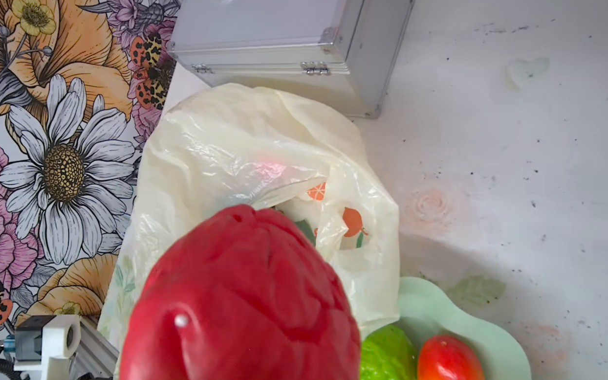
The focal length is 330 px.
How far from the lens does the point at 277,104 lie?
1.194 ft

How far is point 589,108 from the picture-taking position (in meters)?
0.37

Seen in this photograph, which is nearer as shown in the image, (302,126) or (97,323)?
(302,126)

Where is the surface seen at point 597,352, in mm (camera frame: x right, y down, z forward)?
(241, 129, 327)

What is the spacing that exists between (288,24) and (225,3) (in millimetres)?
109

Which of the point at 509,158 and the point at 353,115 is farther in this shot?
the point at 353,115

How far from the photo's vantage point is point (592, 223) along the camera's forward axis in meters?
0.35

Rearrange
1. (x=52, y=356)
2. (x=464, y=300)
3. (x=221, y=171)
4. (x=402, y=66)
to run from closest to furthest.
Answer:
(x=52, y=356), (x=464, y=300), (x=221, y=171), (x=402, y=66)

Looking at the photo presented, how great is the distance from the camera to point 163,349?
0.191 ft

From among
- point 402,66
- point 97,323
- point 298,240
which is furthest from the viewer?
point 97,323

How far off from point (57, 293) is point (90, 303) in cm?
8.3

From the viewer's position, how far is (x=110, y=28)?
0.60 meters

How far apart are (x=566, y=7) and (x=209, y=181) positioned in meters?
0.42

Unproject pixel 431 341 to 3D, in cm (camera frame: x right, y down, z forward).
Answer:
(11.2, 13.0, 32.4)

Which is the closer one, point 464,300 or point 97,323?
point 464,300

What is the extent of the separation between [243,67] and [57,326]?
1.098 ft

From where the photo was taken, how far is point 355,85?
15.05 inches

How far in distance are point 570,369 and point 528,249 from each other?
9.9 cm

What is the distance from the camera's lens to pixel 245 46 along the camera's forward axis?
36.8 centimetres

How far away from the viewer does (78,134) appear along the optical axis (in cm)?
57.4

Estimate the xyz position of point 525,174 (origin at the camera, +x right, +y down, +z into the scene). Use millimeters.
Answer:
(213, -13, 379)

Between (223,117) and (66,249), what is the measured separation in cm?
48.0

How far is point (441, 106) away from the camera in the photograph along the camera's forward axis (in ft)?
1.40
